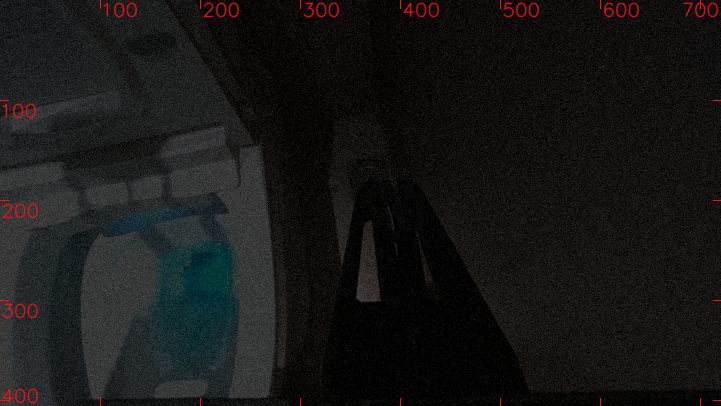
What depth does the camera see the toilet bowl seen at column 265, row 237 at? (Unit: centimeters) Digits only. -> 45.5
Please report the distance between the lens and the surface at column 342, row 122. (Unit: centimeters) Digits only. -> 98.8
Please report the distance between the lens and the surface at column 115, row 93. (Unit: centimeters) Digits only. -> 45.6
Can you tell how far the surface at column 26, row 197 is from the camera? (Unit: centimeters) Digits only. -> 46.9
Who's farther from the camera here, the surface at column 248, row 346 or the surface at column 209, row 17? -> surface at column 248, row 346
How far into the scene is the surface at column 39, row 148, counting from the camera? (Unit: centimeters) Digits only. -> 41.5
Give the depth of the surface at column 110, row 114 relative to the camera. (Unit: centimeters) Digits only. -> 44.2
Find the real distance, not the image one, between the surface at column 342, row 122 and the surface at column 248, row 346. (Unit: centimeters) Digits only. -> 69.9
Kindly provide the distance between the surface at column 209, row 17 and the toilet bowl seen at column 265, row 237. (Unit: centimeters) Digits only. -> 24.8
